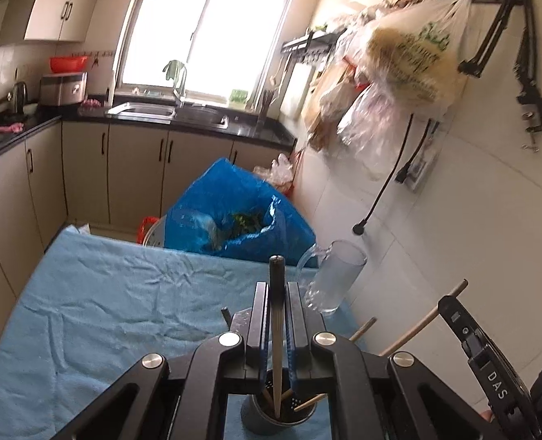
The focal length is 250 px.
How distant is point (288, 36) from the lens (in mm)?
1495

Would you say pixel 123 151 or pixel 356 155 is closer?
pixel 356 155

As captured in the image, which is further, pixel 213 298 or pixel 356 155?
pixel 356 155

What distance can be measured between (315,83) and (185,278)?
1048mm

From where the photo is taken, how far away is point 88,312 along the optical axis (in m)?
0.34

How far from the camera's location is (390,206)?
626 millimetres

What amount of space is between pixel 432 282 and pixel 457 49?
0.51m

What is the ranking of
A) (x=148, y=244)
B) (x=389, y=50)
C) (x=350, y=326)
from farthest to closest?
(x=148, y=244), (x=350, y=326), (x=389, y=50)

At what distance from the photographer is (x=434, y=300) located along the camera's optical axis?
43.8cm

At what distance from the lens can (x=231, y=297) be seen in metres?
0.49

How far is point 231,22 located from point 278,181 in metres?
1.35

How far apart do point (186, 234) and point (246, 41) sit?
5.303 ft

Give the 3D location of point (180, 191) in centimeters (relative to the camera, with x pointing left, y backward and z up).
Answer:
(54.4, -143.9, 17.3)

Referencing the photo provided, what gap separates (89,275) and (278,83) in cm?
164.2

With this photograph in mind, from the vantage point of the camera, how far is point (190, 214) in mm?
725

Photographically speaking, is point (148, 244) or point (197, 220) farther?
point (148, 244)

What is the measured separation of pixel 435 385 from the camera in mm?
48

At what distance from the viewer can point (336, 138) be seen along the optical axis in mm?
952

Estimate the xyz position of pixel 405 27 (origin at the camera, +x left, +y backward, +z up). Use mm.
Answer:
(-263, -333, 385)

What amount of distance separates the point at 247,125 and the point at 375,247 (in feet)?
4.19

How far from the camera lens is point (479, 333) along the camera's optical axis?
0.12 metres

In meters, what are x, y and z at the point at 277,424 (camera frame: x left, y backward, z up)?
(-0.006, -0.218, -0.235)

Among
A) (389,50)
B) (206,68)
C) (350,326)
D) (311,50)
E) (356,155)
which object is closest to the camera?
(389,50)
